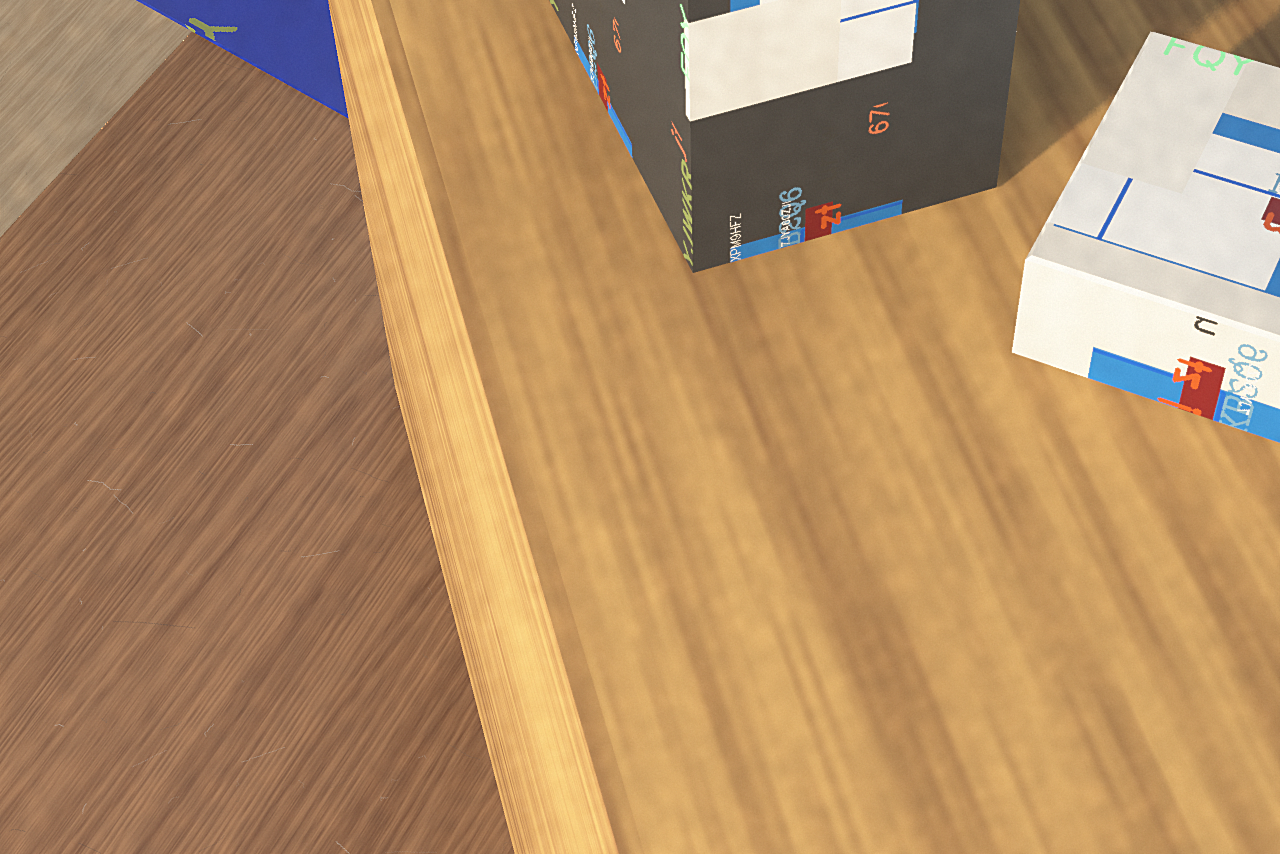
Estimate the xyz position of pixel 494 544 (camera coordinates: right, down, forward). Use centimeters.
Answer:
(-3.2, 2.6, 49.4)

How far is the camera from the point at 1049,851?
0.361 meters

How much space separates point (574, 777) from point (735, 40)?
5.47 inches

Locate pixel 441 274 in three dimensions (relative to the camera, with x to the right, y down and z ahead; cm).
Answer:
(-4.2, -3.2, 47.4)

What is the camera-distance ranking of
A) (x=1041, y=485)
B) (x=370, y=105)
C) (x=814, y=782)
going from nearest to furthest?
(x=814, y=782) < (x=1041, y=485) < (x=370, y=105)

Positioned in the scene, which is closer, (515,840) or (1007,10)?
(1007,10)

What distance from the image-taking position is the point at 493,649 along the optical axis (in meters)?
0.585

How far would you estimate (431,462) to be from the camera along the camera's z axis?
694mm

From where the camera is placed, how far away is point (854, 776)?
0.371 meters

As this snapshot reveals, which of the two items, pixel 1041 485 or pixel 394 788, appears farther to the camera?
pixel 394 788

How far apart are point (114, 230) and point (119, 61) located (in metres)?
0.643

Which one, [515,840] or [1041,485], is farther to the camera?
[515,840]

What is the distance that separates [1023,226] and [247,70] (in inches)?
22.78

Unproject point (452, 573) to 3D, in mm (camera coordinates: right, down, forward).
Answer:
(-60, 47, 717)

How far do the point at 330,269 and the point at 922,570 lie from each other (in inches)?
20.63

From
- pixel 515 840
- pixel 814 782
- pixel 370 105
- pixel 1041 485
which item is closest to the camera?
pixel 814 782

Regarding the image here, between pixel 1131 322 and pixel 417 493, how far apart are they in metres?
0.438

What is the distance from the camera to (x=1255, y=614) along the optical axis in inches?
15.34

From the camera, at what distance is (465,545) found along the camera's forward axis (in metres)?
0.608

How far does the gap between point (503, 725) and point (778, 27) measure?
269 mm

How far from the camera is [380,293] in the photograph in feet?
2.599

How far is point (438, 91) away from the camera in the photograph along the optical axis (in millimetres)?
484

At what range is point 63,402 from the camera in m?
0.844
